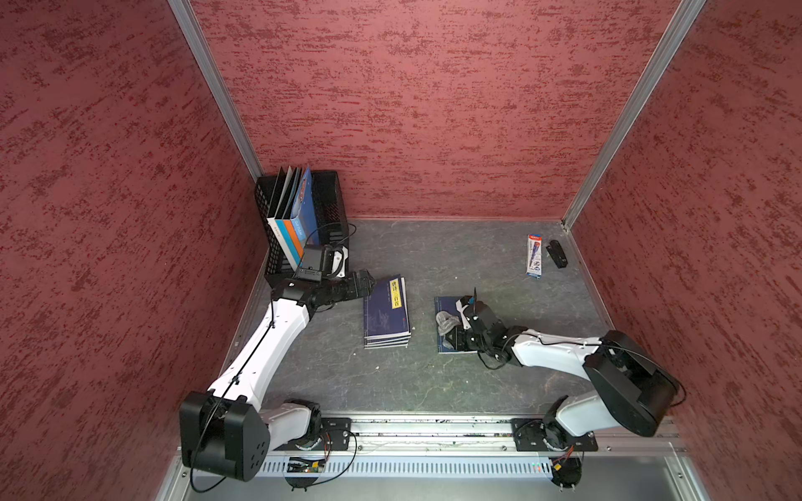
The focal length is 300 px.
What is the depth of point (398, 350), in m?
0.89
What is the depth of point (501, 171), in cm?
107.9
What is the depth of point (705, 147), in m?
0.69
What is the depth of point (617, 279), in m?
0.98
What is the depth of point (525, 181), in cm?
111.4
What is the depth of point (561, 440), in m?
0.66
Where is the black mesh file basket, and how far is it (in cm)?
(333, 219), 115.8 cm
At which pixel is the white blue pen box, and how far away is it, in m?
(534, 240), 1.156 m
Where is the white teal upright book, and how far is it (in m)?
(280, 220), 0.802 m
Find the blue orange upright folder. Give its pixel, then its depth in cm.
(305, 215), 83.6 cm
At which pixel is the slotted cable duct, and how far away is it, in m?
(445, 466), 0.718 m
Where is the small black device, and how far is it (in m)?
(554, 249), 1.097 m
